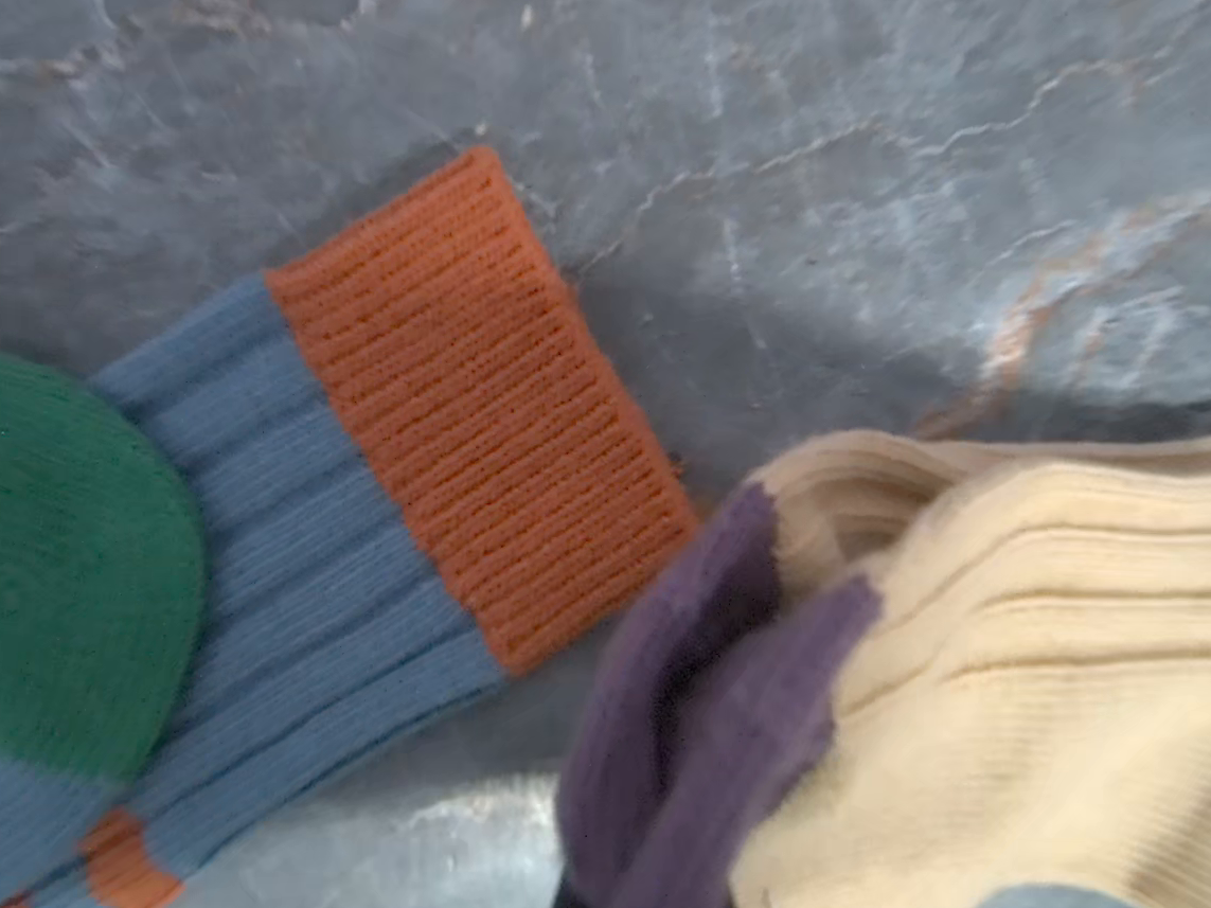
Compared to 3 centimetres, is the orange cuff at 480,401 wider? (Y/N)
Y.
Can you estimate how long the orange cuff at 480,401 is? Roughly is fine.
~7 centimetres.
